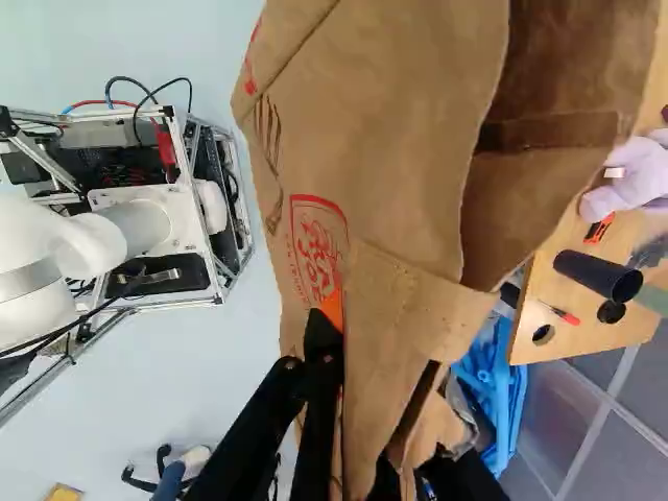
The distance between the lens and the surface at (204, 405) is 159.6 centimeters.
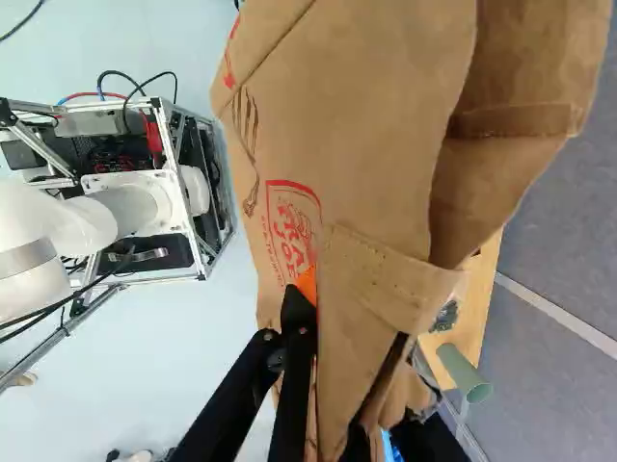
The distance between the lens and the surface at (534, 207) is 64.8 centimeters.
